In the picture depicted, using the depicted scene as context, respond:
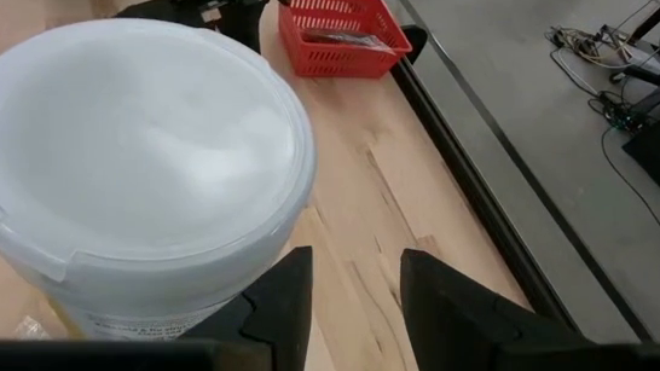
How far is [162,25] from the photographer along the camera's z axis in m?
0.152

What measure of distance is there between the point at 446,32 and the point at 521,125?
0.791 metres

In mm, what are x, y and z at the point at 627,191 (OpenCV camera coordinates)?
(1648, 34, 2201)

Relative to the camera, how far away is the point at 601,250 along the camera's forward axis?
1847 mm

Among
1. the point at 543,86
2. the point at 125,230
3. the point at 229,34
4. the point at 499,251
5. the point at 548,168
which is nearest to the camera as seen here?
the point at 125,230

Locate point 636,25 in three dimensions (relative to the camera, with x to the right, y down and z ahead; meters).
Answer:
(2.525, -1.315, 3.311)

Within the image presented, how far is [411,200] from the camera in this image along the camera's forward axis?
1.425 ft

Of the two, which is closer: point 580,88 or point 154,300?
point 154,300

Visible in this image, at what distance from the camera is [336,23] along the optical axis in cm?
54.4

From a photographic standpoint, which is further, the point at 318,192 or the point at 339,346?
the point at 318,192

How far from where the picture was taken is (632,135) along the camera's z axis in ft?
8.317

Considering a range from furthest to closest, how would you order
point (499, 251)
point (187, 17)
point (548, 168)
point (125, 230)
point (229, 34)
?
point (548, 168) > point (499, 251) > point (229, 34) > point (187, 17) > point (125, 230)

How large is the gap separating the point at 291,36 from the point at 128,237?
16.43 inches

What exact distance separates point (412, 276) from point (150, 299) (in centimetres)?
7.1

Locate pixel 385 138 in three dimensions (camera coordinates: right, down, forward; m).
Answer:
(0.065, -0.056, 0.476)

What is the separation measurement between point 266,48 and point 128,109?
0.397 m

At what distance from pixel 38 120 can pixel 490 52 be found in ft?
9.362

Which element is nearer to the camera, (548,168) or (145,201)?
(145,201)

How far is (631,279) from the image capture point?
1802mm

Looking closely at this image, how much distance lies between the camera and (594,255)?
1814 millimetres

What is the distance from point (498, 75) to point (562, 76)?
2.019ft

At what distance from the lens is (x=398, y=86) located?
0.541 m

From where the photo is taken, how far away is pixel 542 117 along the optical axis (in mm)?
2346
